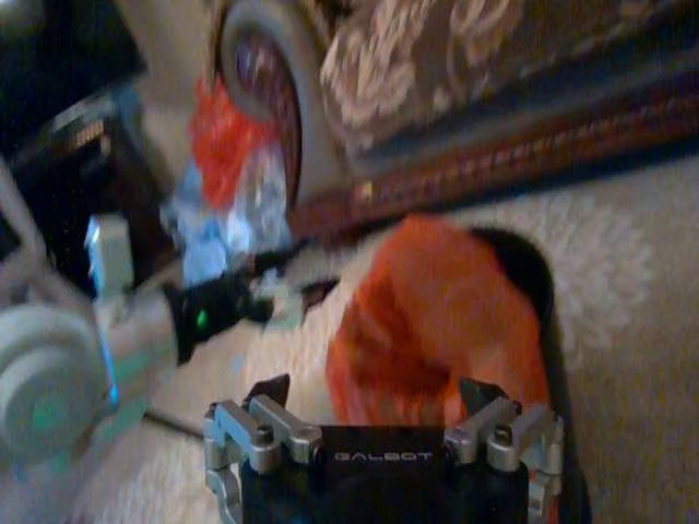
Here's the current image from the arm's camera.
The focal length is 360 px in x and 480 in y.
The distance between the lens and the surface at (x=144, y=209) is 1.986 m.
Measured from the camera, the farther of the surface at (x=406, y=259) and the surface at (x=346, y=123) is the surface at (x=346, y=123).
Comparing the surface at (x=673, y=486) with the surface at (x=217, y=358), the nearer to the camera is the surface at (x=673, y=486).
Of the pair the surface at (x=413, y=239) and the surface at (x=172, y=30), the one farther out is the surface at (x=172, y=30).
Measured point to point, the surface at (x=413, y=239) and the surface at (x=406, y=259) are 0.030 m apart.
